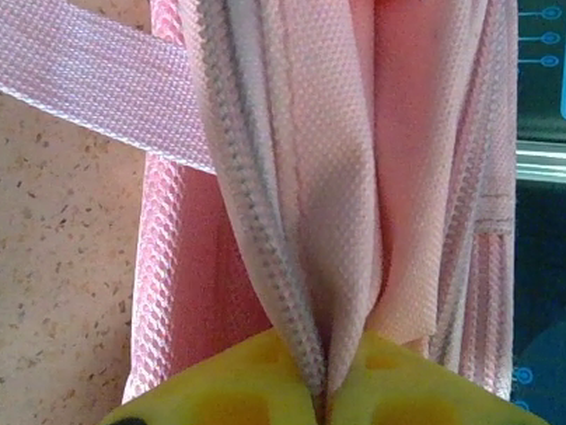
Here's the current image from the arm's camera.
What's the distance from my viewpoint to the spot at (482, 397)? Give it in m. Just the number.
0.070
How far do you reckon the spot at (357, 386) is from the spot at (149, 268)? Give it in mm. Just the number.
59
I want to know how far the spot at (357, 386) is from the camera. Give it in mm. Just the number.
73
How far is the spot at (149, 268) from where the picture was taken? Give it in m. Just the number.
0.117
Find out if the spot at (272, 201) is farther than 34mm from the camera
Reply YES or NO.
YES
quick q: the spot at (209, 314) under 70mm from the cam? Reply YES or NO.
NO
